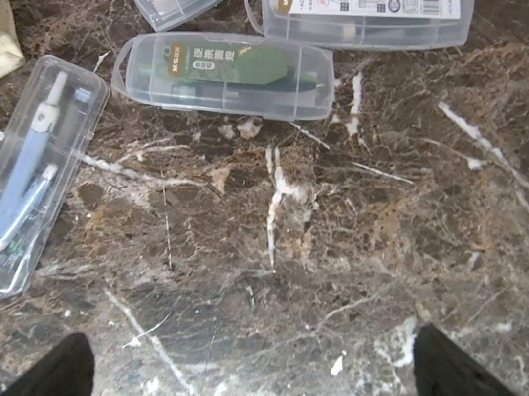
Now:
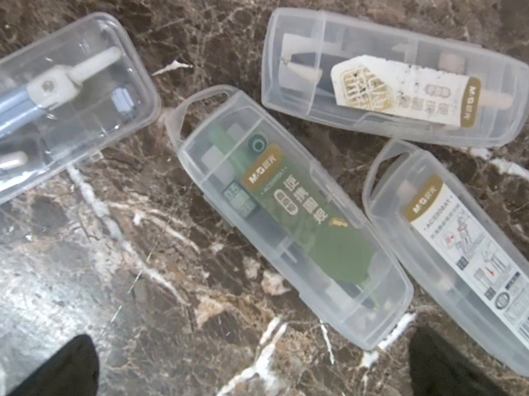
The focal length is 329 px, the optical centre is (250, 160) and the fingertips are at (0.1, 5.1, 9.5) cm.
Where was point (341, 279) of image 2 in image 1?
[274, 82]
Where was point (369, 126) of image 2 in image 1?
out of view
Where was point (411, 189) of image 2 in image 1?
out of view
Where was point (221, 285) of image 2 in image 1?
[217, 156]
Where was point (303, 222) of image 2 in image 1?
[222, 66]
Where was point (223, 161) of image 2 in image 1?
[153, 74]
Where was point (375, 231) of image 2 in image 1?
[275, 38]
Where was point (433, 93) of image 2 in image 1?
out of view
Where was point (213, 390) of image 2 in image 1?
[263, 226]
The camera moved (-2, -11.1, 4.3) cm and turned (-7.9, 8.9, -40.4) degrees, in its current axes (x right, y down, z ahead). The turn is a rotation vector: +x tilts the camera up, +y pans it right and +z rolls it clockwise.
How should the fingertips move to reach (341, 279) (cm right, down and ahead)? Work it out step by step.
In image 1: (274, 82)
Lens distortion: small
With the camera's turn undone = (274, 82) rotated by (7.9, -8.9, 40.4) degrees = (289, 55)
Shift in y = 55 - 279 = -224 px
Pixels from centre = 55 - 160 = -105 px
Depth = (focal length · move down - pixels from centre · move ahead) / shift = (329 · (-11.1) - (-105) · 4.3) / (-224) = (-3651.9 - (-451.5)) / (-224) = -3200.4 / (-224) = 14.3 cm
Right of the camera ≈ 4.0 cm
Down from the camera ≈ 4.8 cm
From the fingertips = (right, down, depth) - fingertips = (4.0, 4.8, 14.3) - (0.1, 5.1, 9.5) = (3.9, -0.3, 4.8) cm
Between the fingers? no
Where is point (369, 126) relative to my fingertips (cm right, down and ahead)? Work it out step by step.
In image 1: out of view, so can't triangulate
Depth by eye ≈ 14.9 cm
Right of the camera = (x - centre x) · depth / focal length = (369 - 250) · 14.9 / 329 = 5.4 cm
Down from the camera = (y - centre y) · depth / focal length = (126 - 160) · 14.9 / 329 = -1.5 cm
From the fingertips = (right, down, depth) - fingertips = (5.4, -1.5, 14.9) - (0.1, 5.1, 9.5) = (5.3, -6.6, 5.4) cm
Between the fingers? no
